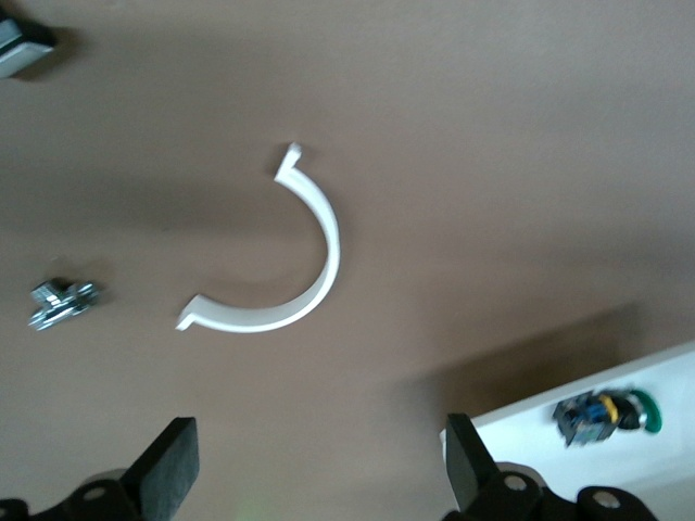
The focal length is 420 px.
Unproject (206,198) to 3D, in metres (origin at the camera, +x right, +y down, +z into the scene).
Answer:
(-0.116, -0.054, 0.338)

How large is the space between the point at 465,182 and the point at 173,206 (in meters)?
0.24

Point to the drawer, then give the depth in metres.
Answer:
(652, 461), 0.478 metres

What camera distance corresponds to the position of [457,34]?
29.3 centimetres

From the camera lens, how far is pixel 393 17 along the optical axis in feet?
0.94

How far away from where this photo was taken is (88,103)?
0.30 meters

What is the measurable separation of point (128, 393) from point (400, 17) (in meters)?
0.43

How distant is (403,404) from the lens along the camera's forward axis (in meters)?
0.47

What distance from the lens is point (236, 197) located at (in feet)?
1.11

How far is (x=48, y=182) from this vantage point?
1.059 feet

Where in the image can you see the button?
[603,413]

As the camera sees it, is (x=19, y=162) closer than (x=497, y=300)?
Yes

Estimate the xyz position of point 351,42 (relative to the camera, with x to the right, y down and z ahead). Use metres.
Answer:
(0.000, -0.155, 0.291)

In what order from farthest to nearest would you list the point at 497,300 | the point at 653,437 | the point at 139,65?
the point at 653,437
the point at 497,300
the point at 139,65

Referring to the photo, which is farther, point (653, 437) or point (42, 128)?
point (653, 437)

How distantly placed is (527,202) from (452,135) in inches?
3.67

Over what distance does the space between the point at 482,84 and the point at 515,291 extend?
19.7 centimetres

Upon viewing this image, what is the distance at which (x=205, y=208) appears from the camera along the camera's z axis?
0.34m

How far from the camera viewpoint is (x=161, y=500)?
122mm
